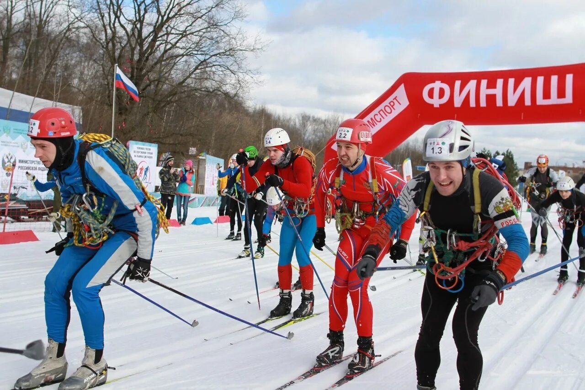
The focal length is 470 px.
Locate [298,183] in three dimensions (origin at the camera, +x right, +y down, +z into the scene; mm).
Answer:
(71, -131, 5414)

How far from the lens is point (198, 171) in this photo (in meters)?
31.2

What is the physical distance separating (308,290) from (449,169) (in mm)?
3154

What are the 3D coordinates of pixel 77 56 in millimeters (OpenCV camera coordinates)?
(-14529, -9356, 31938)

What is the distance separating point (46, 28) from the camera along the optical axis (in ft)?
101

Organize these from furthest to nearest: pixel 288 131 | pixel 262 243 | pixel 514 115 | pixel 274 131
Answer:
pixel 288 131, pixel 514 115, pixel 262 243, pixel 274 131

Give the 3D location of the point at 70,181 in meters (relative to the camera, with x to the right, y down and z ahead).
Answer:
(-1.59, -0.10, 3.39)

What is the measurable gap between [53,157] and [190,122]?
93.0ft

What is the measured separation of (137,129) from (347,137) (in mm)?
24753

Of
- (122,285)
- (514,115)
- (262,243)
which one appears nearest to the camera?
(122,285)

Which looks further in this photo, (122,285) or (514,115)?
(514,115)

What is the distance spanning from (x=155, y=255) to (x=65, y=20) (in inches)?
1071

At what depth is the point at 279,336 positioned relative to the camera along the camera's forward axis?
4832mm

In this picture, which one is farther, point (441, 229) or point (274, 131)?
point (274, 131)

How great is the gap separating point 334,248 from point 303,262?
5384 millimetres

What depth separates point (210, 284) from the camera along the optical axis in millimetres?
6988

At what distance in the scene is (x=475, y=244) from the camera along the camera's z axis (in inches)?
116

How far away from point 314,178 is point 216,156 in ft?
105

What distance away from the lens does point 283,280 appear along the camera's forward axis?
221 inches

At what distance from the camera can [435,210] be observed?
304 centimetres

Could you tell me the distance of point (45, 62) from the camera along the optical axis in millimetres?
28000

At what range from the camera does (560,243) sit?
42.7ft
